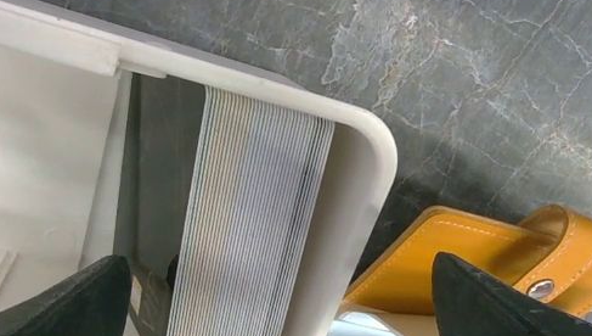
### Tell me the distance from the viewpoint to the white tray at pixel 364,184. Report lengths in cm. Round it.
approximately 13 centimetres

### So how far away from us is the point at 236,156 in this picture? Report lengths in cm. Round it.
approximately 13 centimetres

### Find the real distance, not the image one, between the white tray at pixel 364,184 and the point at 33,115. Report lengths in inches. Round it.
approximately 4 inches

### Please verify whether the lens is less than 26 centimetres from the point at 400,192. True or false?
true

